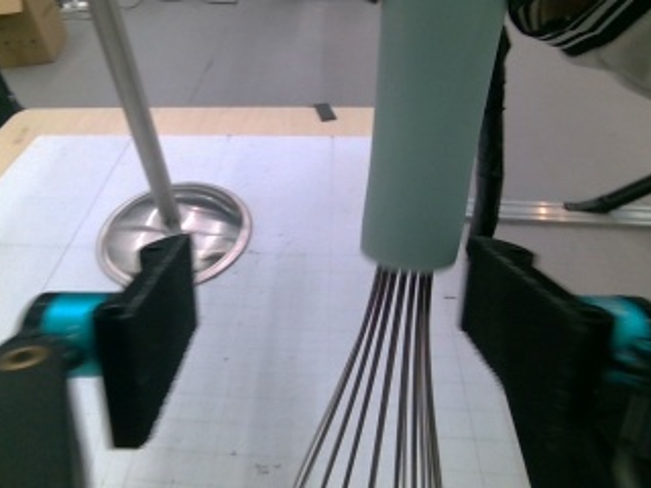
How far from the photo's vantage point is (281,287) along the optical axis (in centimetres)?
37.9

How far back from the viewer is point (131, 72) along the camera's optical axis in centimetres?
30.4

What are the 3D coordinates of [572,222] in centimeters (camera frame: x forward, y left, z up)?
(132.4, -70.3, 6.1)

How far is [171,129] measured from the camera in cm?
57.3

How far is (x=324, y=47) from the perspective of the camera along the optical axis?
2.18 m

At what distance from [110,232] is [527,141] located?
1548 mm

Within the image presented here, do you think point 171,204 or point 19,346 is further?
point 171,204

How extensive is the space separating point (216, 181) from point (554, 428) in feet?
1.46

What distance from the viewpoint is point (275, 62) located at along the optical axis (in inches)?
81.01

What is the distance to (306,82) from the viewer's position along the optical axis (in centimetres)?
191.6

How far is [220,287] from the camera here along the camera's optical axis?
1.238 feet

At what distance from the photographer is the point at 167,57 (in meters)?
2.09

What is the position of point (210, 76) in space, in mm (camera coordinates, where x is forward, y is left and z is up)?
(1955, 522, 759)

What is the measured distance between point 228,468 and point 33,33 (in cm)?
251.1

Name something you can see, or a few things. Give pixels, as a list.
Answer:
- handle (432, 123)

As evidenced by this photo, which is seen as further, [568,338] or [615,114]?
[615,114]

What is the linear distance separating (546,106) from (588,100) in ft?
0.61

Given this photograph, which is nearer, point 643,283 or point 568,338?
point 568,338
